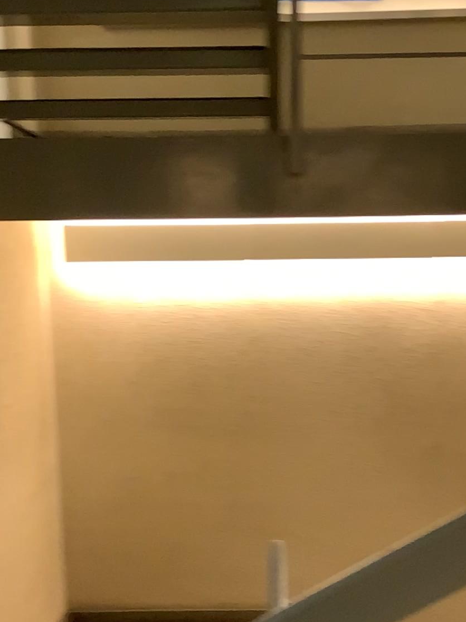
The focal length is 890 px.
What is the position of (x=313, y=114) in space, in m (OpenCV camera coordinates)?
(0.35, -0.84, 3.85)

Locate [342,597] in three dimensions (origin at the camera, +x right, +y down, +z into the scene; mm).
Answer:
(140, 366, 1125)

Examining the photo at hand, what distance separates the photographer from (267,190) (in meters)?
3.98

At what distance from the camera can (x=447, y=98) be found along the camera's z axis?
381 cm

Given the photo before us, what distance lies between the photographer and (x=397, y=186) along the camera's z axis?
393 centimetres

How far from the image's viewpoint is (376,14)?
371 centimetres

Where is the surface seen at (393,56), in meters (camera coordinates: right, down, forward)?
(0.68, -1.07, 3.78)

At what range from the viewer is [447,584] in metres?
1.10

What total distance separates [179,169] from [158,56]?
22.7 inches

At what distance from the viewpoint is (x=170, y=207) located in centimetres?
398

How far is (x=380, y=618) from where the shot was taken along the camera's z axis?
1107 mm

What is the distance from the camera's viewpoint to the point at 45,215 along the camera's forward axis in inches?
154

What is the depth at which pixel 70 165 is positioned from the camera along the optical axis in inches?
157
